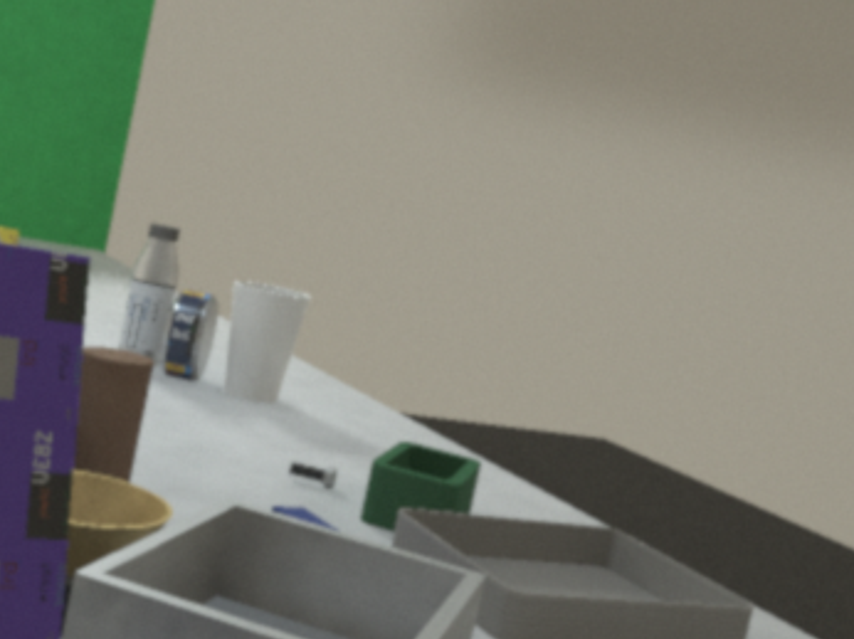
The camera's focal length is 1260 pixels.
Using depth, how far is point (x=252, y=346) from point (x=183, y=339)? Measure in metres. 0.06
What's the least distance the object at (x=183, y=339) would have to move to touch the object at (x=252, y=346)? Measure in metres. 0.02
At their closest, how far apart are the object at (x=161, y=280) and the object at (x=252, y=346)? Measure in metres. 0.08
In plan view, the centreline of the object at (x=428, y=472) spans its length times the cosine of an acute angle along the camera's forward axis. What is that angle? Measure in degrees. 10
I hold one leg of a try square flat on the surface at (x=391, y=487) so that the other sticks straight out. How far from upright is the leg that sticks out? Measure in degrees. 90
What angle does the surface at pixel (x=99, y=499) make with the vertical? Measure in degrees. 31
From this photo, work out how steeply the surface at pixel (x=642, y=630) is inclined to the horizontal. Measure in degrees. 90
